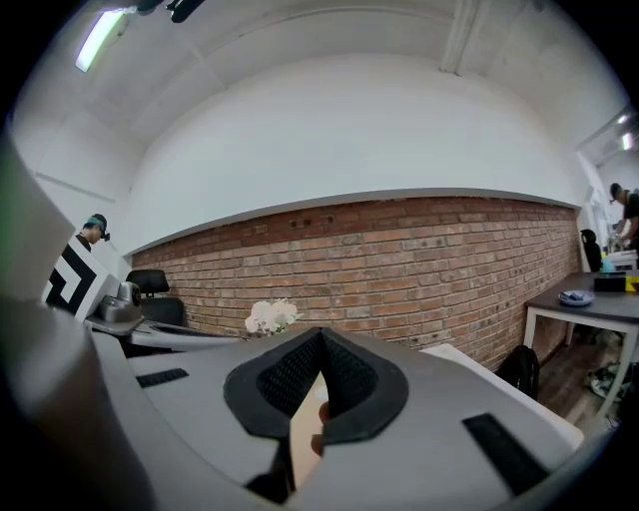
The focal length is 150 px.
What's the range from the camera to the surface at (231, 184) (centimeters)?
About 71.2cm from the camera.
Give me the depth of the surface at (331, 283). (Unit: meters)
0.713m, roughly.
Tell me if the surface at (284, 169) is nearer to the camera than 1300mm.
Yes
